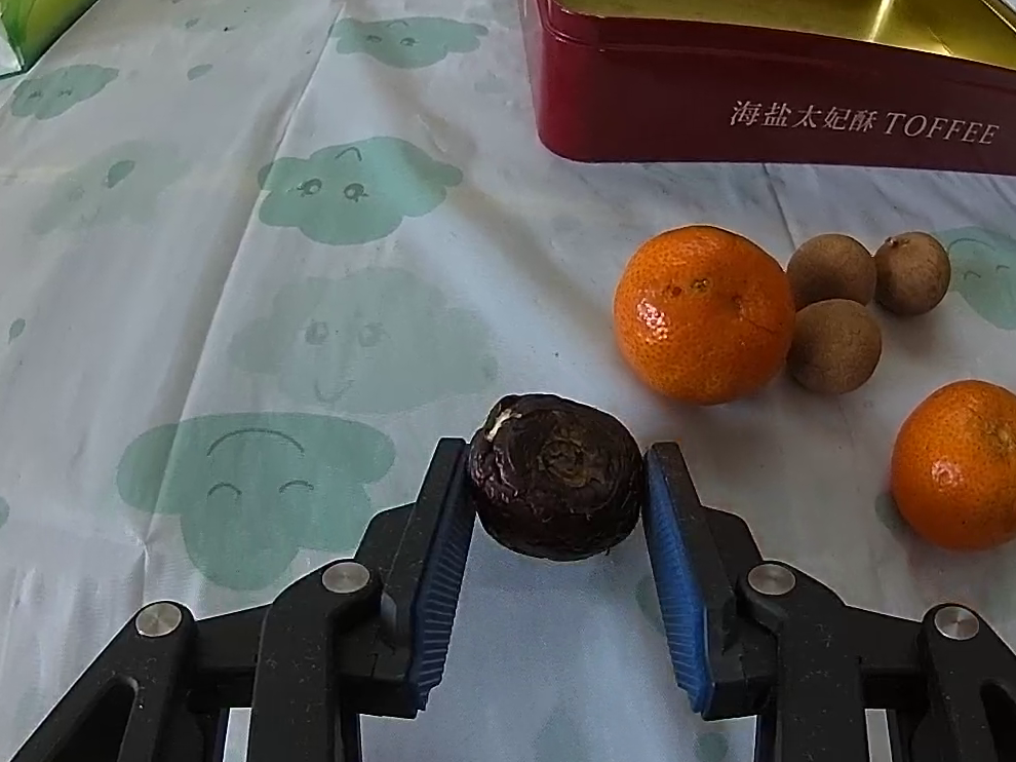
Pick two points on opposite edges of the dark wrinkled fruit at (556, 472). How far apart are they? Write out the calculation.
True size ≈ 3.0 cm
Opposite edges: (556, 396), (556, 561)
Size in pixels = 561 − 396 = 165 px
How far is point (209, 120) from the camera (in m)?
0.207
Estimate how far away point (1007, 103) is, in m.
0.191
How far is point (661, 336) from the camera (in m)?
0.130
